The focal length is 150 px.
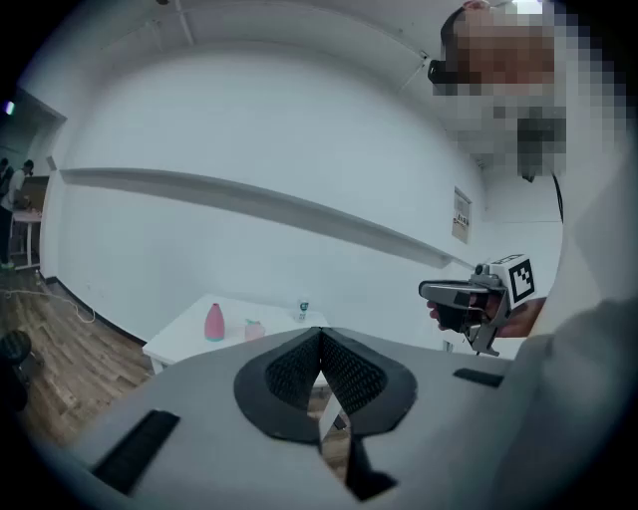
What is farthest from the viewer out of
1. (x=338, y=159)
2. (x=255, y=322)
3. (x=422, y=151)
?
(x=422, y=151)

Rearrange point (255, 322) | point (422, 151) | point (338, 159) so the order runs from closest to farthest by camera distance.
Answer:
point (255, 322)
point (338, 159)
point (422, 151)

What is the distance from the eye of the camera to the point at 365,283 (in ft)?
3.913

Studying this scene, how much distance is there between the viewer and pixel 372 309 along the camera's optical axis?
1.225 metres

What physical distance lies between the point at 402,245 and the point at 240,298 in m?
1.387

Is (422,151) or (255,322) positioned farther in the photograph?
(422,151)

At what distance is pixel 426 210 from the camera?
1.126m

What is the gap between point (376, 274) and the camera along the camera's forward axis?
121.4 cm

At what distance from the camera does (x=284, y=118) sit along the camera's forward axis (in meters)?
0.795

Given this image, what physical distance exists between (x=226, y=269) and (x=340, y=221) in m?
0.881

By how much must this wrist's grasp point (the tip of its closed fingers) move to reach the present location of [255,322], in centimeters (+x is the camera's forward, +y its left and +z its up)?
(60.8, 35.2, -29.9)

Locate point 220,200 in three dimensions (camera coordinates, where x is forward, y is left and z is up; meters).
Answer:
(0.890, 0.689, 0.378)

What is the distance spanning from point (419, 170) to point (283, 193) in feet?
3.871

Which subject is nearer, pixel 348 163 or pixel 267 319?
pixel 267 319

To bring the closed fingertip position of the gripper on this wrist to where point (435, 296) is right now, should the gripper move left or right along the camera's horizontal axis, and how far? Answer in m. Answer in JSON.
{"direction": "right", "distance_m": 0.145}

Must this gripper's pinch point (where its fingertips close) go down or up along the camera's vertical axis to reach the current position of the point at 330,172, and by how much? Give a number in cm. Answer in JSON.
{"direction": "up", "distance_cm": 59.1}

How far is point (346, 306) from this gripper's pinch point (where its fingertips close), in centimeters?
112.5

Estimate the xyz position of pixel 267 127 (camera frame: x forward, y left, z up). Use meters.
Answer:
(0.776, 0.349, 0.843)

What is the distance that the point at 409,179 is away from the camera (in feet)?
3.493

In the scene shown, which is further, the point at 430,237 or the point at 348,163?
the point at 430,237

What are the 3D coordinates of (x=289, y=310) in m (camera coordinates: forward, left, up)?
(0.992, 0.218, -0.380)

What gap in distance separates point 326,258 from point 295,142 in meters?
0.822

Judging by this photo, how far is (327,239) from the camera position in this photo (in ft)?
3.582

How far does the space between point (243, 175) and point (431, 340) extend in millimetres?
2496

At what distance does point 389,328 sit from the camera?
128.9 cm

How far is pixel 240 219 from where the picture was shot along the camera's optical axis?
934 mm

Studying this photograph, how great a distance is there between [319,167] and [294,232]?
463 mm
